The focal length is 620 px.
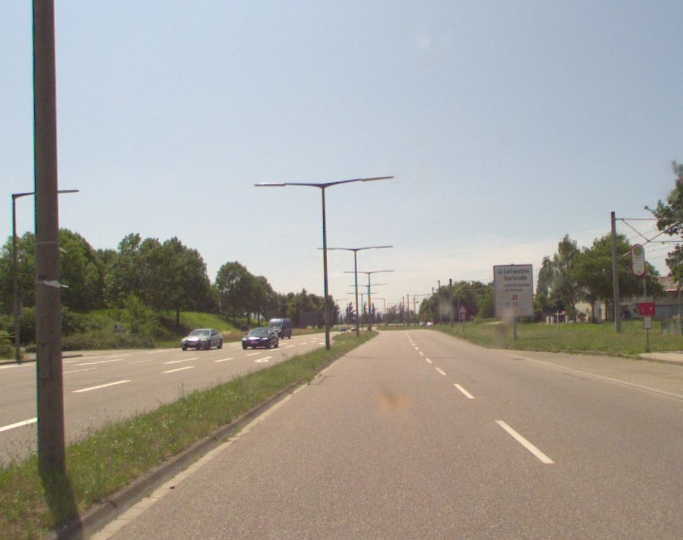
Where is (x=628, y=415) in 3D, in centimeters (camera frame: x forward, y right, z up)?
(958, 470, -235)

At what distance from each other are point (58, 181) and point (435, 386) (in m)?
10.9

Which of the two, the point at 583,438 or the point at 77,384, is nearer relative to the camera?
the point at 583,438

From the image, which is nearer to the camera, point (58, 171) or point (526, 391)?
point (58, 171)

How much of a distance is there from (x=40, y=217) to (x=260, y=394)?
6.68 m

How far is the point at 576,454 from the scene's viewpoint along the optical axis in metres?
6.75

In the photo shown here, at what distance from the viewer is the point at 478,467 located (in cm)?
630

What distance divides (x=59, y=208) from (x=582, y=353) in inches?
941

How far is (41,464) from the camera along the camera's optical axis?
5585 millimetres

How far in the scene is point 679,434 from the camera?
7895mm

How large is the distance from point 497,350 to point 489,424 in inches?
976

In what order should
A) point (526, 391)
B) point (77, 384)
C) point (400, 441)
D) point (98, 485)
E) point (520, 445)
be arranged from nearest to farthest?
point (98, 485) < point (520, 445) < point (400, 441) < point (526, 391) < point (77, 384)

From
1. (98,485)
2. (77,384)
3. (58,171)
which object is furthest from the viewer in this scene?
(77,384)

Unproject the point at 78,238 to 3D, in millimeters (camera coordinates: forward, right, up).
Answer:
(75504, -30780, 3405)

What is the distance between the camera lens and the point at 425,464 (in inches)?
261

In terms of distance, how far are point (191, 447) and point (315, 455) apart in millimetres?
1509

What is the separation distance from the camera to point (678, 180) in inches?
1710

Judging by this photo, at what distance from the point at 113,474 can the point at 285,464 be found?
5.91 feet

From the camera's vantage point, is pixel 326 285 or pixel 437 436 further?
pixel 326 285

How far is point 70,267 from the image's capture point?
202ft

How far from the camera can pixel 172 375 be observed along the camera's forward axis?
780 inches

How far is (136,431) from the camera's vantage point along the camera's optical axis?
7.64 meters

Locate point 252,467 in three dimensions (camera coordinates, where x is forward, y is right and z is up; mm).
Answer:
(6567, -944, -2119)
